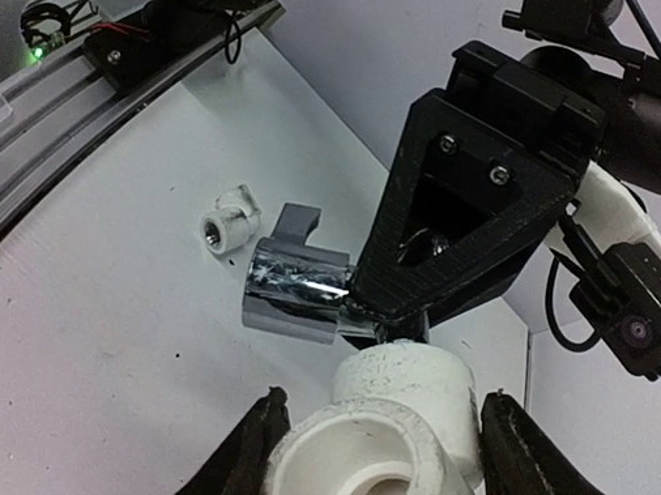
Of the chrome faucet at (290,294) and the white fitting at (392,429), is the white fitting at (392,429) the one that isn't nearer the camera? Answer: No
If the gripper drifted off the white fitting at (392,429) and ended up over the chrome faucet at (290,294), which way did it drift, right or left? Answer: Left
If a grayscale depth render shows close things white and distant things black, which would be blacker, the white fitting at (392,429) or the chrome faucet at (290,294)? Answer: The chrome faucet
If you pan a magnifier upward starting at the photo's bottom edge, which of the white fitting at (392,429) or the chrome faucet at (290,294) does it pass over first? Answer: The white fitting
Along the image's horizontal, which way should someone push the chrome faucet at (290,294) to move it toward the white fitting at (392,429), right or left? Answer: Right
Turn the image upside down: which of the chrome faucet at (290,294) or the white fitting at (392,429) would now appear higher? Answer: The white fitting
